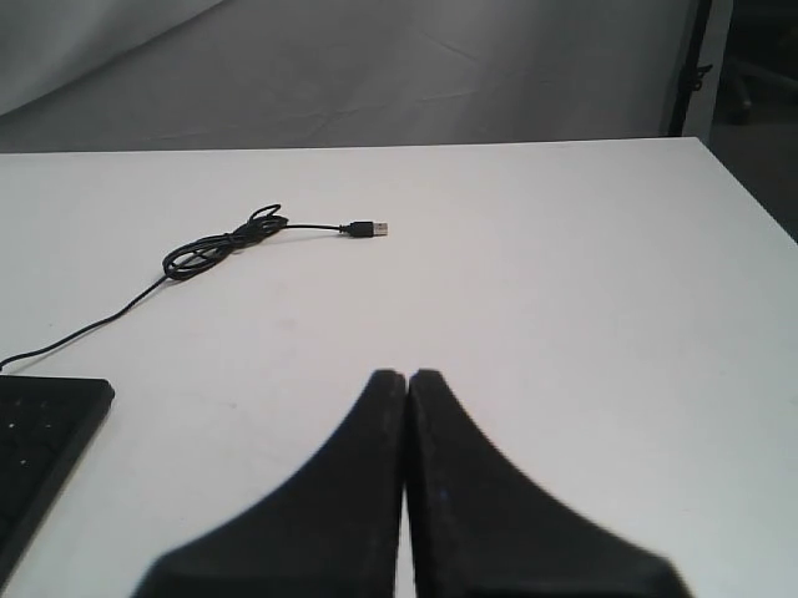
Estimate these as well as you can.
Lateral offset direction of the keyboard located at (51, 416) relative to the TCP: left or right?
That's left.
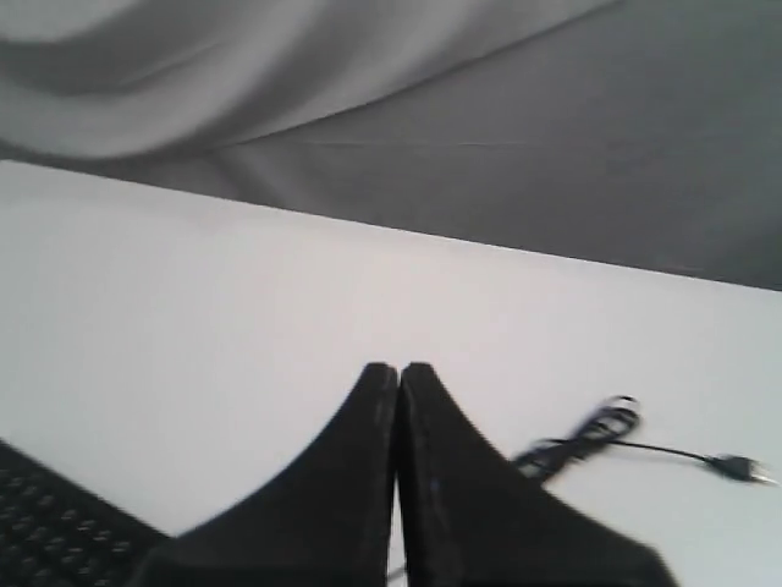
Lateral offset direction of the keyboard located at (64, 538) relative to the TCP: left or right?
That's left.
